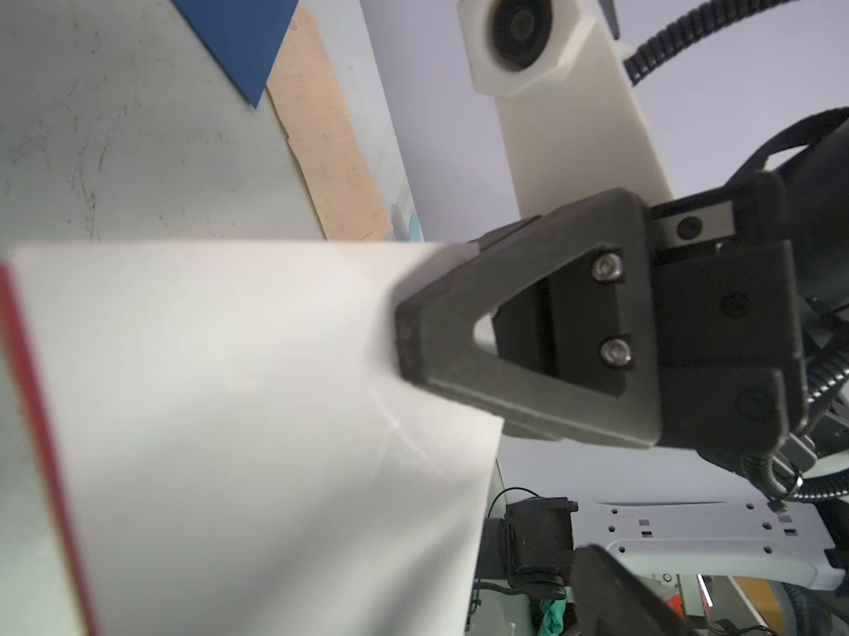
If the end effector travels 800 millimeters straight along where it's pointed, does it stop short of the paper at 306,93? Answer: nope
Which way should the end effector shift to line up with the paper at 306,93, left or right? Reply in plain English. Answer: That's left.
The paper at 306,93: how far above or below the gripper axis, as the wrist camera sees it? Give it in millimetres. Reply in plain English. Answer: 117 millimeters up relative to the gripper axis.
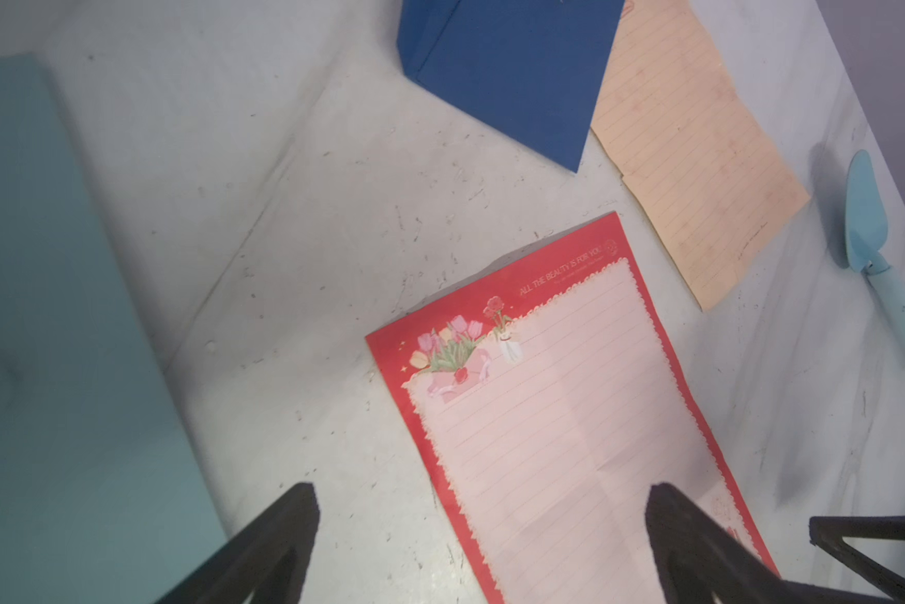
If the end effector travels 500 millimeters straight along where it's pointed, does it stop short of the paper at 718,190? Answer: nope
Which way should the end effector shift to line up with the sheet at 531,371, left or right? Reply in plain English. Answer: That's right.
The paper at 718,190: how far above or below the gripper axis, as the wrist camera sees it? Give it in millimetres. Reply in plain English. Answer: 43 millimeters up relative to the gripper axis.
